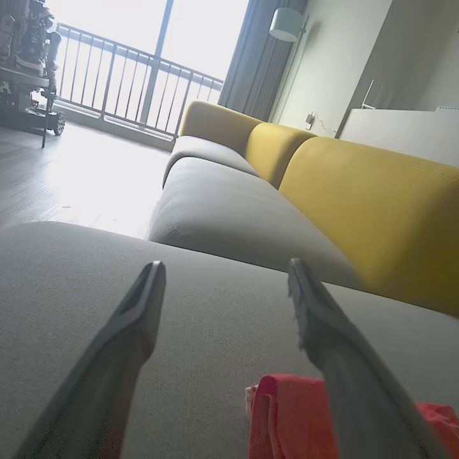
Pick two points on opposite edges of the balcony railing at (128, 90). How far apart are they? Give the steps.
Real size: about 78.6 cm
Edges: (118, 120), (142, 51)
Size in pixels = sqrt((142 - 118)^2 + (120 - 51)^2) = 73 px
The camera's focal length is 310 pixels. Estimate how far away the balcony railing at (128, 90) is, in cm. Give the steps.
Depth = focal length * real size / size in pixels = 310 * 78.6 / 73 = 333.8 cm
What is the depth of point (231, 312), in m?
0.39
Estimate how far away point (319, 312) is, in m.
0.08
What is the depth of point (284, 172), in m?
1.80
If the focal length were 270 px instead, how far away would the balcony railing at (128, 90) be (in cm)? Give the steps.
Depth = focal length * real size / size in pixels = 270 * 78.6 / 73 = 290.7 cm
